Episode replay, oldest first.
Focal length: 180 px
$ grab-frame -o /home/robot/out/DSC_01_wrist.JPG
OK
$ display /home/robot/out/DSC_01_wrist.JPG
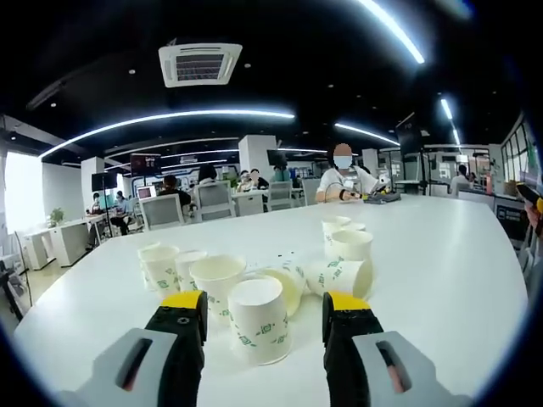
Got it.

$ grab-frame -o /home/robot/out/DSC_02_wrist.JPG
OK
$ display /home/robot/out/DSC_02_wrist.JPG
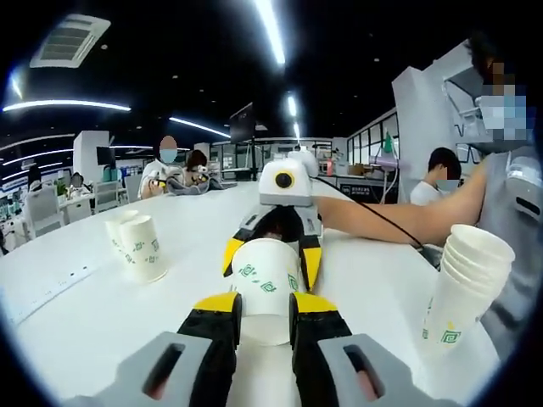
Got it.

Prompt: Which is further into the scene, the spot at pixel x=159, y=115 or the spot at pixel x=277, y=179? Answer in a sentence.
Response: Looking at the spot at pixel x=159, y=115 and the spot at pixel x=277, y=179, the one further back is the spot at pixel x=159, y=115.

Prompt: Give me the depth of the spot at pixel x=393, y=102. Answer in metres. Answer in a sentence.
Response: Relative to the camera, the spot at pixel x=393, y=102 sits at a depth of 2.82 m.

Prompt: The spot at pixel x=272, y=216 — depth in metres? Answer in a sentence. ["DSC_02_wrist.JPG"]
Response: The spot at pixel x=272, y=216 appears at a camera distance of 0.27 m.

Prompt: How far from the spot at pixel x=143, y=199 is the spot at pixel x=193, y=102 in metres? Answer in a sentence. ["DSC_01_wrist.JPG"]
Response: The segment joining the spot at pixel x=193, y=102 and the spot at pixel x=143, y=199 has a length of 2.41 m.

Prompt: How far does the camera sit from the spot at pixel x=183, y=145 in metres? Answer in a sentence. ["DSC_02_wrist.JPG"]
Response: The spot at pixel x=183, y=145 sits 5.06 m from the camera.

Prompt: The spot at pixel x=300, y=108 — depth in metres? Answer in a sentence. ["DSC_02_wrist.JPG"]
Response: The spot at pixel x=300, y=108 is at a depth of 4.23 m.

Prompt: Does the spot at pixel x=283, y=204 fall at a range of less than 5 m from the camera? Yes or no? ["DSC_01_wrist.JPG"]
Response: yes

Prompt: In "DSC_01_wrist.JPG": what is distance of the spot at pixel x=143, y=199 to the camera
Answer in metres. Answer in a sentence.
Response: The spot at pixel x=143, y=199 is at a depth of 1.54 m.

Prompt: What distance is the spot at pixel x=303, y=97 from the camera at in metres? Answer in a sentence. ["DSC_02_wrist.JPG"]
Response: Relative to the camera, the spot at pixel x=303, y=97 sits at a depth of 3.50 m.

